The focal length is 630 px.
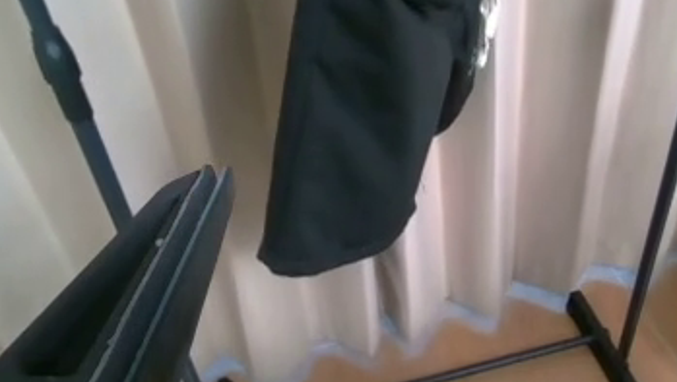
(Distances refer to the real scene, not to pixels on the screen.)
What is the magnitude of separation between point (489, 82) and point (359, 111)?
0.484 meters

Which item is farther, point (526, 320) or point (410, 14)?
point (526, 320)

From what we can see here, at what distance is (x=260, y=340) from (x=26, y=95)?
58.8cm

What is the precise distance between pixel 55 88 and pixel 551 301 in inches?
43.14

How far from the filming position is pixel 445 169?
112.6 centimetres

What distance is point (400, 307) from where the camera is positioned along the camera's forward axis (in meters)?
1.249

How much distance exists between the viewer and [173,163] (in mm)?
1005

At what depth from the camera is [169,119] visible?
951mm

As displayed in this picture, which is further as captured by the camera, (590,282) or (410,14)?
(590,282)

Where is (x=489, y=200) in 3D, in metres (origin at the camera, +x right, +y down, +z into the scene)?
(0.274, 0.017, 1.120)

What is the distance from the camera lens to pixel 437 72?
58.9cm

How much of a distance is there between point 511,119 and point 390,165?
54.6 cm

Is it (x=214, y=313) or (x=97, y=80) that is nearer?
(x=97, y=80)

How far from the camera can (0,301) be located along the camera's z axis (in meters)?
1.120

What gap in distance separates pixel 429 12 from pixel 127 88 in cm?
53.6

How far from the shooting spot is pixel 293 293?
1.226 m

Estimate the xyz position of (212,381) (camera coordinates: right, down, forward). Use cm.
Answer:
(-25.5, 39.3, 134.1)

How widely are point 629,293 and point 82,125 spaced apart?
3.882 feet

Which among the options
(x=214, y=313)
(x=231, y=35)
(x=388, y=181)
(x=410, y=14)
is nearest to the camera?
(x=410, y=14)

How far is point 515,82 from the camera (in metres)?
1.047

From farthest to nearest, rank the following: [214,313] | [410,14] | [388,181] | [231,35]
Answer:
[214,313]
[231,35]
[388,181]
[410,14]

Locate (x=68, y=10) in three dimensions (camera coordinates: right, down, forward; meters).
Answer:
(-0.331, -0.225, 0.841)

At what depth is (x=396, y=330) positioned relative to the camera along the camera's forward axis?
1.307 metres
